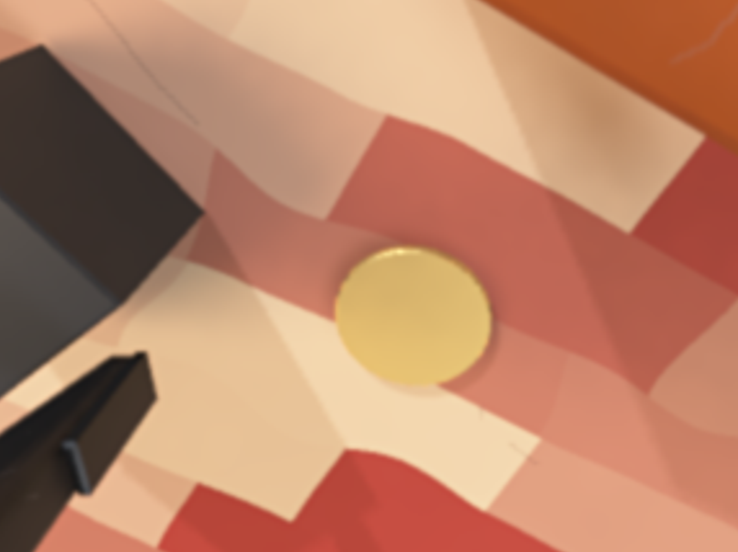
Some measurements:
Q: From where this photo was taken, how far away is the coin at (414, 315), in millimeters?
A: 136
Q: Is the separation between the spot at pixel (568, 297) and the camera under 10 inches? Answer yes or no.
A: Yes
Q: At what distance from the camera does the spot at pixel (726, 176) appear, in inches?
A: 4.7
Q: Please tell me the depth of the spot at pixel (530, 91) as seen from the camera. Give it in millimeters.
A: 119
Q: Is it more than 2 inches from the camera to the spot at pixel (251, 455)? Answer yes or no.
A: Yes
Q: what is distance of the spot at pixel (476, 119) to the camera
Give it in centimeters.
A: 12.2
